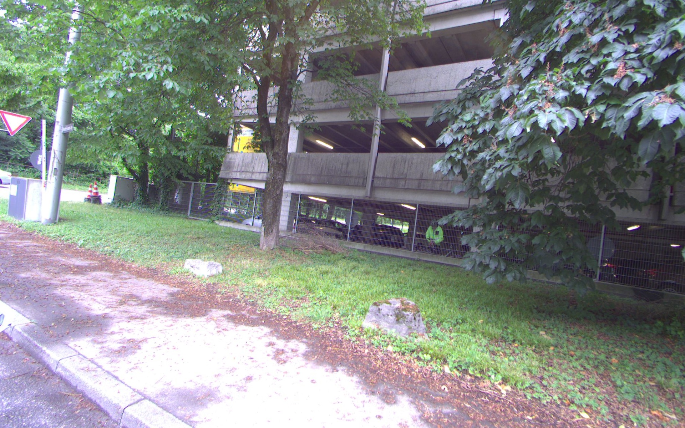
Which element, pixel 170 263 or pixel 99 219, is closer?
pixel 170 263

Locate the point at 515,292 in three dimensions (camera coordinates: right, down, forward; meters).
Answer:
(3.35, 1.29, 6.87)

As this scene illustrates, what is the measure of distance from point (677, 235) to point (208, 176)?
2496 centimetres

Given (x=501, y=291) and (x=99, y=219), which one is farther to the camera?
(x=99, y=219)

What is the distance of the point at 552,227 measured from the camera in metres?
4.54

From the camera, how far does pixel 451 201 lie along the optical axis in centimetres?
1119

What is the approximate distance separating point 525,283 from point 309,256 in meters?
5.28

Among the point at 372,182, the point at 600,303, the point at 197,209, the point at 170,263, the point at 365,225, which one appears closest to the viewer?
the point at 600,303

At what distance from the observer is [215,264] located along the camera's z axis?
6.38 metres

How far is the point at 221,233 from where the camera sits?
1240 centimetres

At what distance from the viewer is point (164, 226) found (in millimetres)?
12447

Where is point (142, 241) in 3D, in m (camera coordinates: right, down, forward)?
(-5.22, 0.45, 9.14)

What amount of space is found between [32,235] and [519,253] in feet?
35.9

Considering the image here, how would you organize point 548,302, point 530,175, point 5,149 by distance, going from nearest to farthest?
point 530,175 < point 548,302 < point 5,149

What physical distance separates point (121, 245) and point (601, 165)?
927 cm

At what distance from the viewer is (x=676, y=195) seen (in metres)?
8.29

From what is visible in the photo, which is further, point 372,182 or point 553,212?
point 372,182

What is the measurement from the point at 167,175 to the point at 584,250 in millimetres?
17143

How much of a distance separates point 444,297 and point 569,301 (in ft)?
9.47

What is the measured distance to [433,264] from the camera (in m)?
10.7

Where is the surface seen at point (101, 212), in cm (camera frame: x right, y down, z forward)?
(-1001, -44, 1451)

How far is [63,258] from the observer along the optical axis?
657 centimetres

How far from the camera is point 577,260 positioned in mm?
4440
